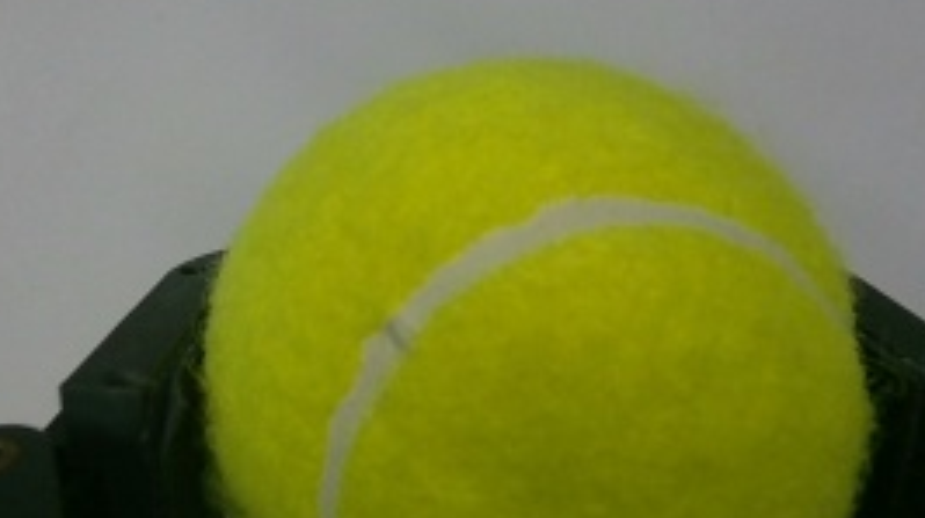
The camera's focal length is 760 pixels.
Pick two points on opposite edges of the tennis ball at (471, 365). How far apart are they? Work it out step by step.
Real size ≈ 5.8 cm
Opposite edges: (206, 365), (857, 365)
Size in the image = 857 - 206 = 651 px
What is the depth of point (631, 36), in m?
0.20
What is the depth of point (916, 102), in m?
0.19
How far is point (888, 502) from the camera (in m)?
0.07
